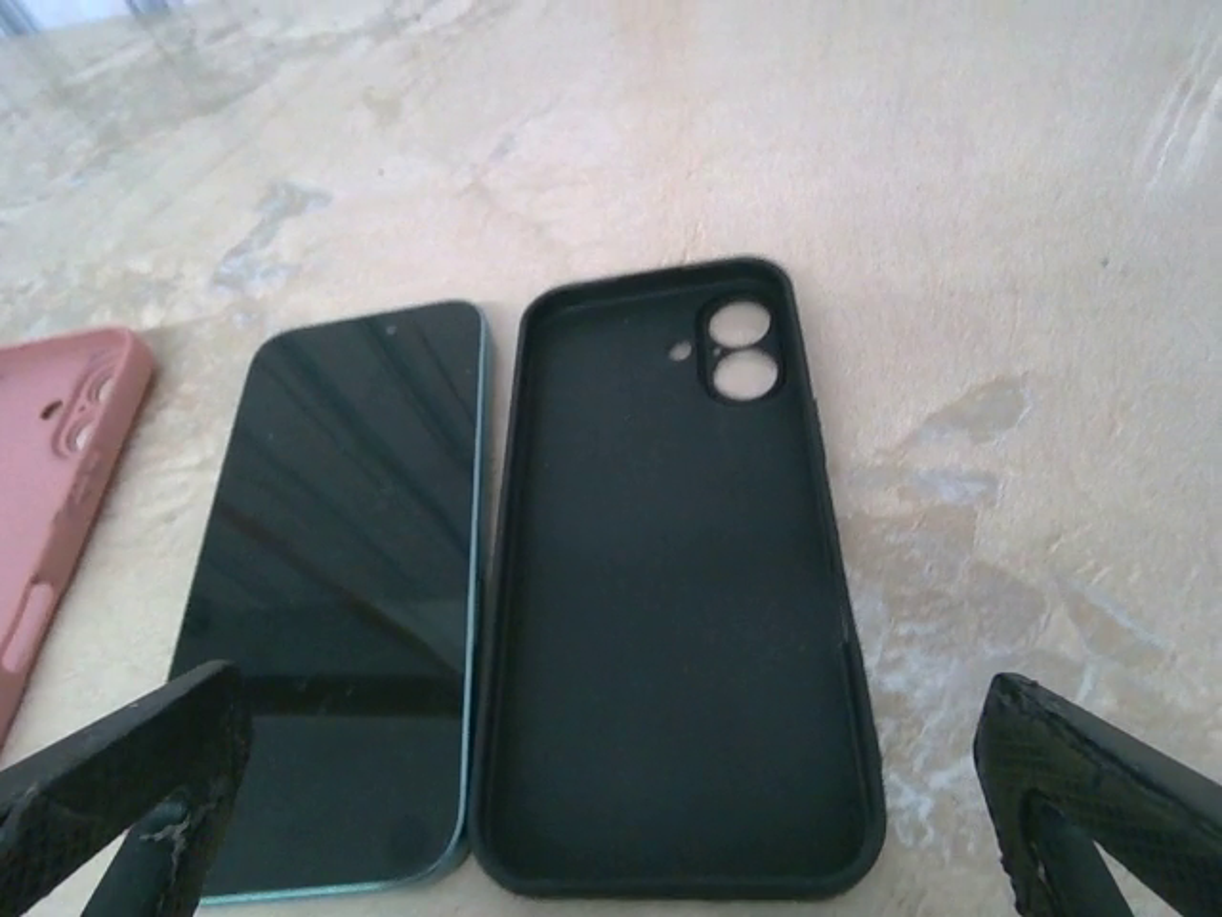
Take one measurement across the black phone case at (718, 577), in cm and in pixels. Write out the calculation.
Real span ≈ 7.6 cm
Endpoints: (495, 577), (844, 577)
Span in pixels = 844 - 495 = 349 px
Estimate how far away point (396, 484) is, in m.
0.19
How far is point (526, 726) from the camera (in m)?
0.15
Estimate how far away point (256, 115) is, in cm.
32.0
